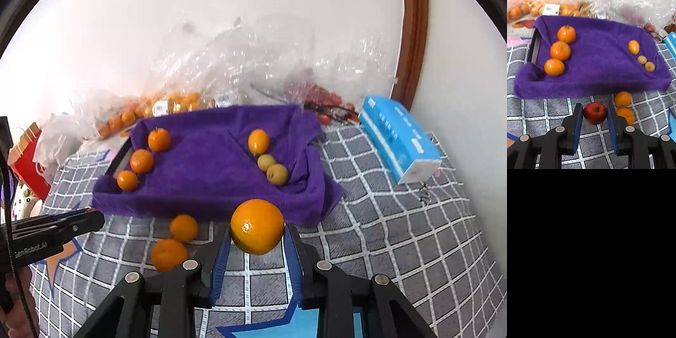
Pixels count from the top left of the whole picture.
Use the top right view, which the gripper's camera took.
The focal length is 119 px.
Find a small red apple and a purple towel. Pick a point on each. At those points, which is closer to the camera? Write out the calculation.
Small red apple: at (595, 113), depth ≈ 10.8 cm
Purple towel: at (596, 62), depth ≈ 25.8 cm
Depths: 10.8 < 25.8
Closer: small red apple
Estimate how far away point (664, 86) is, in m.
0.255
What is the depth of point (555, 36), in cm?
26.6
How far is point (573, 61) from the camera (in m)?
0.242
